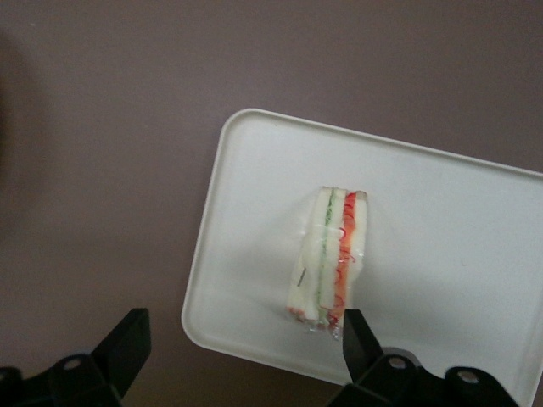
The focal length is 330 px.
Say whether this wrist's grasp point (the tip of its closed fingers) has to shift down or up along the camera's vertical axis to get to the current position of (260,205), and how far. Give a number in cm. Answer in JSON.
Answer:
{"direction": "up", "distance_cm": 5.5}

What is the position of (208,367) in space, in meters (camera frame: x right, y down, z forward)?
(-0.075, 0.183, 0.376)

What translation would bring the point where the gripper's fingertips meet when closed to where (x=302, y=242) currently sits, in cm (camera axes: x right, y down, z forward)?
(4.3, -1.5, 19.0)

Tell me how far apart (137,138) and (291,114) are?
17.2cm

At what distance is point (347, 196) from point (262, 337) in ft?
0.597

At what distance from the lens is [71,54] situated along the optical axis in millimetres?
366

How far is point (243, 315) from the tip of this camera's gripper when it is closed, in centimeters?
21.5

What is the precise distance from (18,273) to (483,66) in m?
0.562

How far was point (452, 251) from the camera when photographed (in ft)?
1.117

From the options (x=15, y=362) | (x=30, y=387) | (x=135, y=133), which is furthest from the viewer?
(x=15, y=362)

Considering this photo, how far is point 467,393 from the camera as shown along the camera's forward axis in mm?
88

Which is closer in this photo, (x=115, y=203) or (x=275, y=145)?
(x=275, y=145)

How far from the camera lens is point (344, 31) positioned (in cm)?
33.7

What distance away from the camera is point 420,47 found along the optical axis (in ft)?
1.085

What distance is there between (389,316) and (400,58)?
270 millimetres

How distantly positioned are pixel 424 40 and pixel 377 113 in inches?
3.35

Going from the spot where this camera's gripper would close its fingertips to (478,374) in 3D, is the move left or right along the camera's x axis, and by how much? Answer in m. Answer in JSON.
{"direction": "right", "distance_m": 0.071}

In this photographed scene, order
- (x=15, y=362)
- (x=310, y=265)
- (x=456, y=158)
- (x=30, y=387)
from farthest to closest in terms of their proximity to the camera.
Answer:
(x=15, y=362), (x=456, y=158), (x=310, y=265), (x=30, y=387)

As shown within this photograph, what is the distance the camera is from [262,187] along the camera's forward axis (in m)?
0.355

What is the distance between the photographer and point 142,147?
0.366 m

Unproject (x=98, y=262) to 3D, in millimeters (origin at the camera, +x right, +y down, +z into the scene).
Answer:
(-203, 63, 380)

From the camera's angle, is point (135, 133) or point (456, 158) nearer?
point (456, 158)

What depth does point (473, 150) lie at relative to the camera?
333 millimetres

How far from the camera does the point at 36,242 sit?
38.5cm

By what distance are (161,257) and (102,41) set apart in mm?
249

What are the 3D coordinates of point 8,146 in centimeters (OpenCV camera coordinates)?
(-30.7, -7.2, 38.0)

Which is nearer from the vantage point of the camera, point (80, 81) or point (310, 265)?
point (310, 265)
